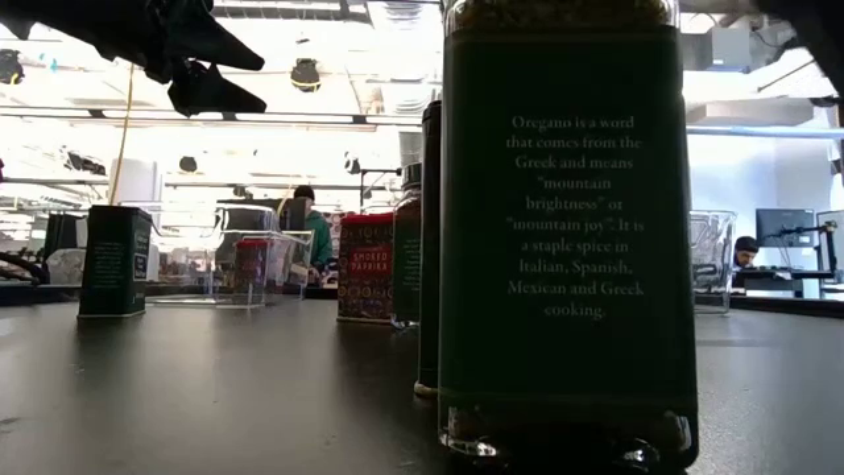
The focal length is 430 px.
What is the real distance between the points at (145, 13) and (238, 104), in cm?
13.9
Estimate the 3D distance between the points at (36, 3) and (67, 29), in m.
0.03
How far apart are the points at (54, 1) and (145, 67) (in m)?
0.08
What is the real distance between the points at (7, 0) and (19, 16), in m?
0.01
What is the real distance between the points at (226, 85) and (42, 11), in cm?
15.1
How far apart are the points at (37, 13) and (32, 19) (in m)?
0.03
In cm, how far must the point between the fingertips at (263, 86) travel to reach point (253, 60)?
4.4
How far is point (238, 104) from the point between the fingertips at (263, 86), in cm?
4.7
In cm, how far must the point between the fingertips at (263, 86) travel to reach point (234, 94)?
5.1
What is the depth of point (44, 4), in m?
0.36
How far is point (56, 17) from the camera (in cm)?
37.2
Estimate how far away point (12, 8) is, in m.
0.36
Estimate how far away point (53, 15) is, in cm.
37.0
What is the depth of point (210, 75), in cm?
45.9
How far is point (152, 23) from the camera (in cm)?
33.0
